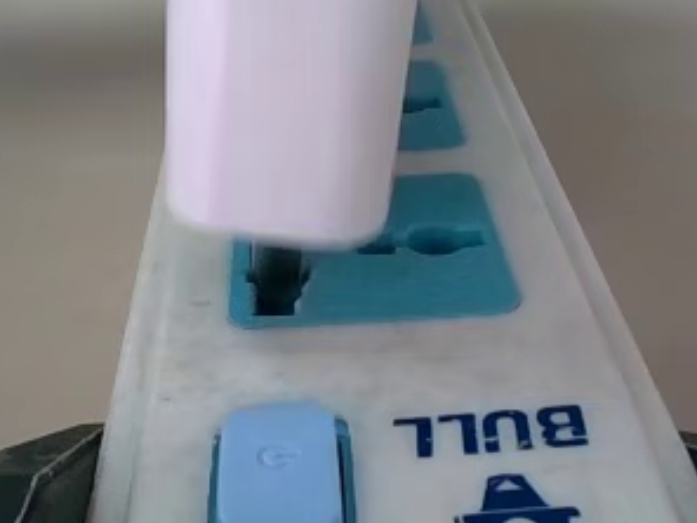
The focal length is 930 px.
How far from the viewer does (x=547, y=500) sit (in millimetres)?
77

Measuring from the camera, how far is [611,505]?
7.6cm

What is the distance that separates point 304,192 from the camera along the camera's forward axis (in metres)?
0.082

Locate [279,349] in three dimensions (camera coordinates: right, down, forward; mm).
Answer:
(-7, 9, 91)

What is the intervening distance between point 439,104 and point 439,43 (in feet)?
0.076

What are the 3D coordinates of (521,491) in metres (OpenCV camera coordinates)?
(0.015, 0.019, 0.077)

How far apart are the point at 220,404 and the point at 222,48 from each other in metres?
0.032

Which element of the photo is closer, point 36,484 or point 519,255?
point 36,484

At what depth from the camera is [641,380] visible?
87mm

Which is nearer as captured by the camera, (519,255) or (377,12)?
(377,12)

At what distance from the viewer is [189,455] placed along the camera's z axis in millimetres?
81

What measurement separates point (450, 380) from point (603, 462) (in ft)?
0.053

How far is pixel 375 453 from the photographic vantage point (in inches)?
3.18

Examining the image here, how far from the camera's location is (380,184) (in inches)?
3.42

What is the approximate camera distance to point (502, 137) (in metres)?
0.130

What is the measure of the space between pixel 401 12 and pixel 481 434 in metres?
0.036
